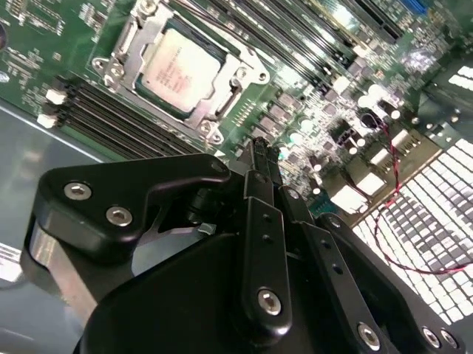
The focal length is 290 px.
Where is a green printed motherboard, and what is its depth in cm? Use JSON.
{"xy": [143, 79], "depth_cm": 19.1}
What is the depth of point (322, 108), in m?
0.21
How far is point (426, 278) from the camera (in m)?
0.15
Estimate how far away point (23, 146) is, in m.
0.20
